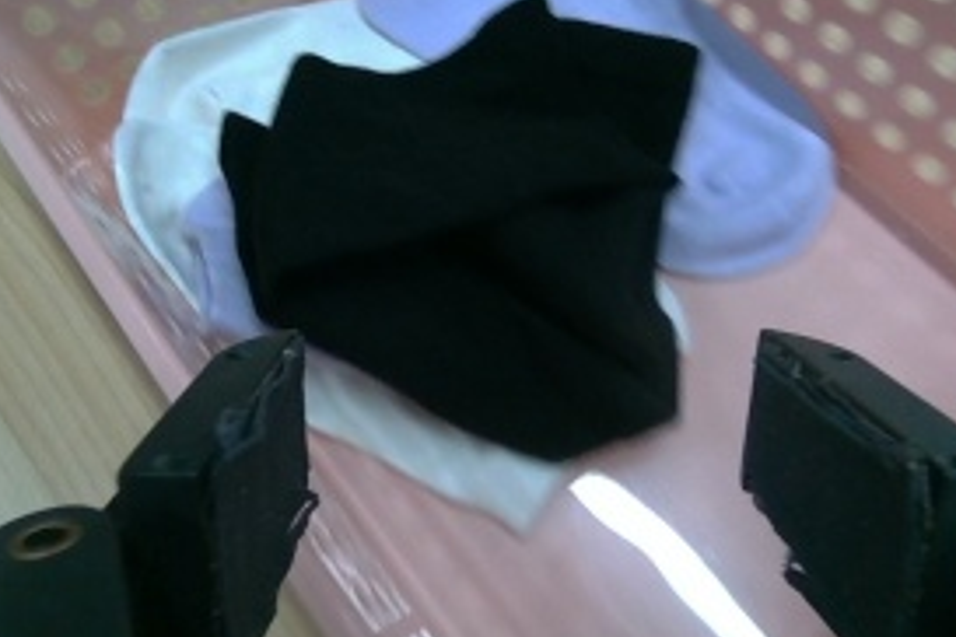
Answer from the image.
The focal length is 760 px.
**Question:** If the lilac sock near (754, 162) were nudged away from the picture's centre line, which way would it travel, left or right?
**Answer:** Right.

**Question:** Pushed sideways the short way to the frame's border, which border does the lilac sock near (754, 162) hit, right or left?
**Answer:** Right.

